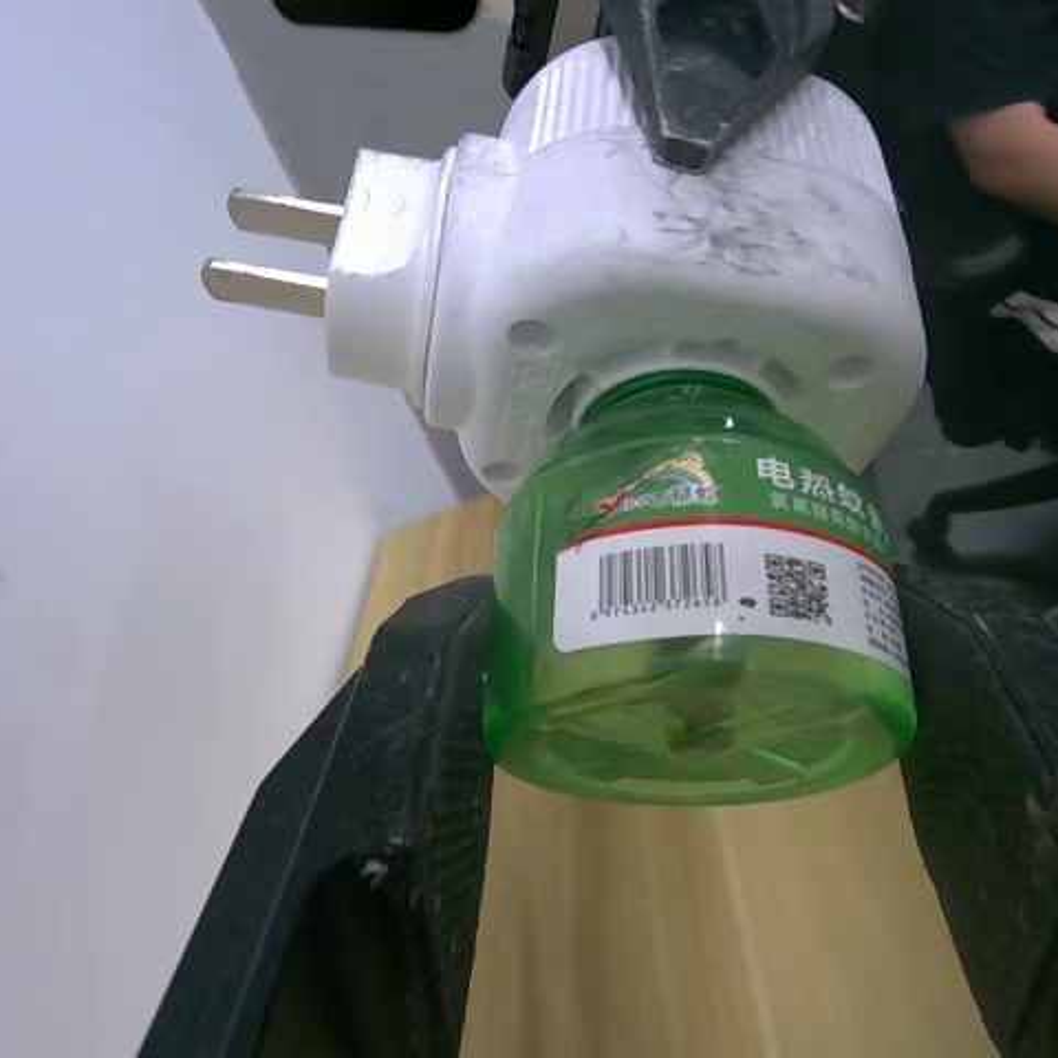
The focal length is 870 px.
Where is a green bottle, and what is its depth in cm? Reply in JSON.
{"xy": [697, 649], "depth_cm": 6.8}
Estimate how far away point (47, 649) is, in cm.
30.5
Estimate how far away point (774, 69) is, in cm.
9.4
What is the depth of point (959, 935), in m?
0.074
